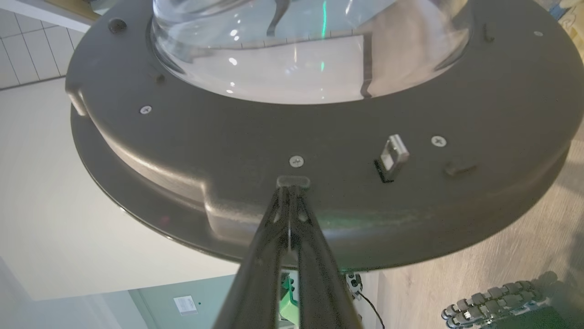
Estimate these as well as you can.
Input: Tell me how far into the scene the surface at column 539, row 254 sits, measured from the camera. Measure in centimeters.
Output: 41.3 cm
